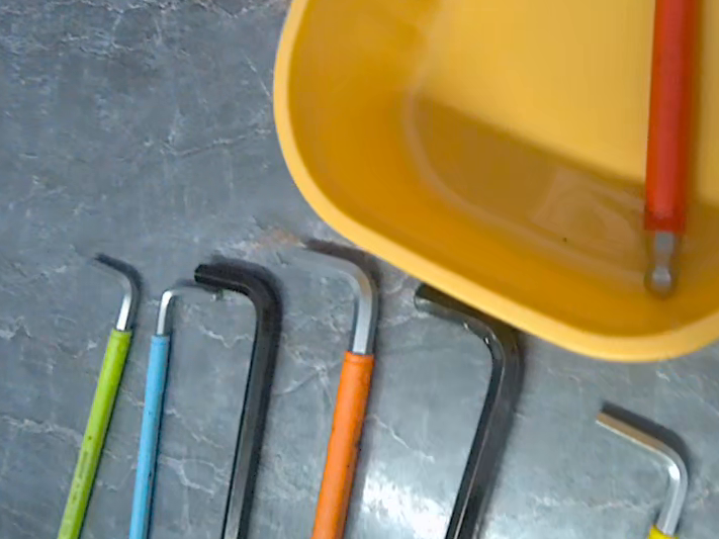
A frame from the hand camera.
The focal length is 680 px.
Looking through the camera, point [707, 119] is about 8.2 in away.
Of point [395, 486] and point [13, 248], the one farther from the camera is point [13, 248].
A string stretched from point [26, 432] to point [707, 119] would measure 13.2 in.
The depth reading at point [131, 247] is 13.5 in.
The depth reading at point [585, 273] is 9.0 in.
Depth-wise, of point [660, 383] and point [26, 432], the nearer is point [660, 383].
